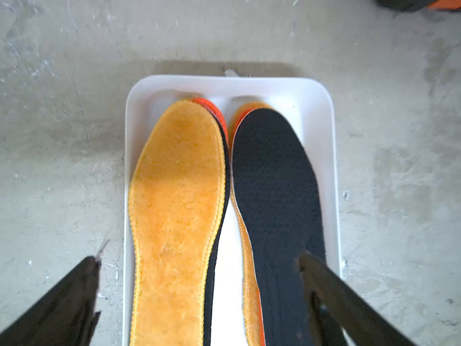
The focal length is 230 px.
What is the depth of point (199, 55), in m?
0.245
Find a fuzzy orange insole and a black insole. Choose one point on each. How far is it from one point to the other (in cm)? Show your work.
Fuzzy orange insole: at (176, 195), depth ~ 19.3 cm
Black insole: at (274, 188), depth ~ 21.2 cm
Gap in the image plane ~ 8.9 cm
Depth gap = 21.2 - 19.3 = 1.9 cm
Distance = sqrt(gap in the image plane**2 + depth gap**2) = sqrt(8.9**2 + 1.9**2) = 9.1 cm
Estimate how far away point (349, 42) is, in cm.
26.5
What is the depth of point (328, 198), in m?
0.220
